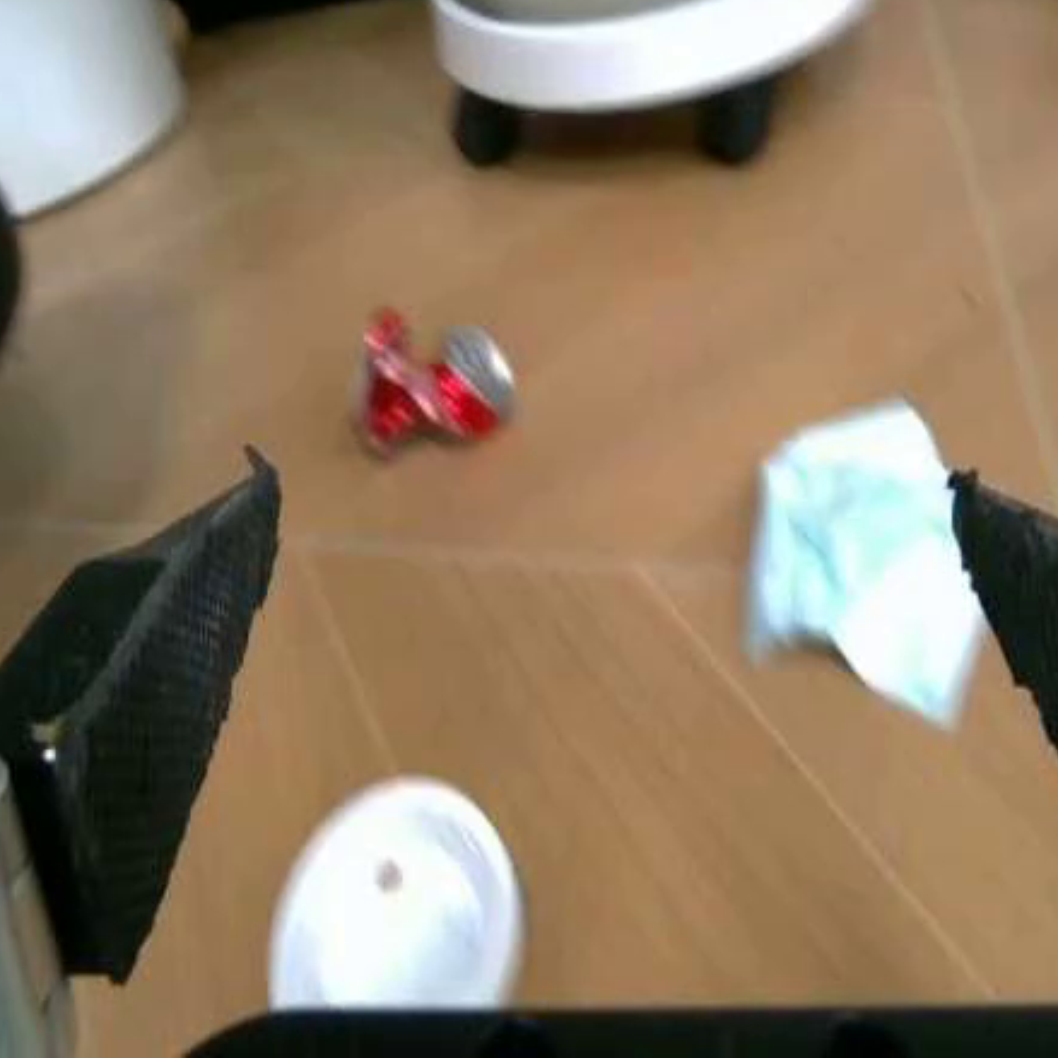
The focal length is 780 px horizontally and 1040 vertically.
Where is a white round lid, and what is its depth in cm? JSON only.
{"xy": [401, 926], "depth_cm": 30.9}
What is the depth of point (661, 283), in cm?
56.1
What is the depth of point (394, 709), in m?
0.383
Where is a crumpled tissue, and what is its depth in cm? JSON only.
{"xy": [863, 555], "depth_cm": 36.8}
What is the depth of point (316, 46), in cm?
106.6
